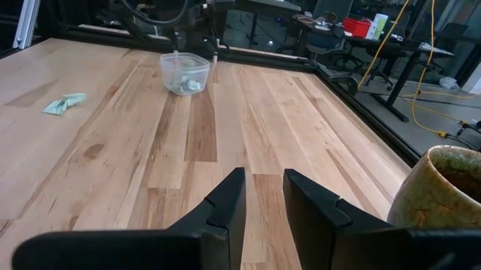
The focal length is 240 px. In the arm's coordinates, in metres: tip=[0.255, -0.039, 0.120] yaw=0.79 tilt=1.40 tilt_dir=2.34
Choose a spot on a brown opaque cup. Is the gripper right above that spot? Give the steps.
Brown opaque cup: at (437, 202)
Going straight down, the gripper lands: below the picture
Offset right in the picture ~ 0.142 m
Offset up in the picture ~ 0.046 m
Picture right, in the arm's axes = (cos(yaw), sin(yaw)) = (cos(0.79), sin(0.79)) = (0.704, 0.710)
Picture up, in the arm's axes = (-sin(yaw), cos(yaw)) = (-0.710, 0.704)
Move = offset right * picture right + offset up * picture up = 0.142 * (0.704, 0.710) + 0.046 * (-0.710, 0.704) = (0.067, 0.133) m
Goal = tip + move = (0.255, -0.039) + (0.067, 0.133) = (0.322, 0.094) m
Length of the move = sqrt(0.067**2 + 0.133**2) = 0.149 m
Lined up (within 0.02 m)? 0.149 >= 0.02, so no
